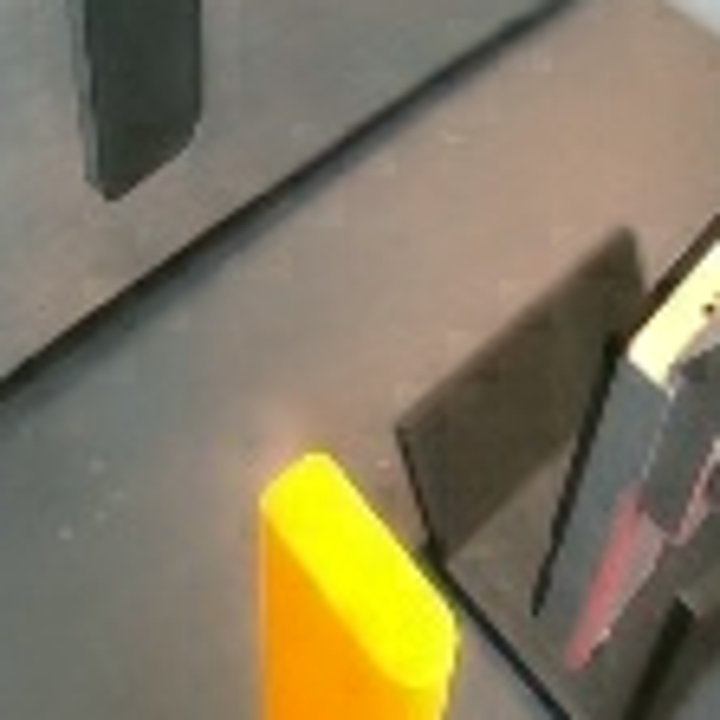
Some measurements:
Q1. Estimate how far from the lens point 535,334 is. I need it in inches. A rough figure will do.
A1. I'd estimate 15 in.

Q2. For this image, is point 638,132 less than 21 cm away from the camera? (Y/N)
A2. N.

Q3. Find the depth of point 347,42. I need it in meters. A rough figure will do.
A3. 0.46 m or so.

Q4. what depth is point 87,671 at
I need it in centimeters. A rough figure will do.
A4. Looks like 32 cm.

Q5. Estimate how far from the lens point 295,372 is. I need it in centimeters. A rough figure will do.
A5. Maybe 40 cm.

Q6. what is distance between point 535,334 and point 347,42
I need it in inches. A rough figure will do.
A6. ~6 in

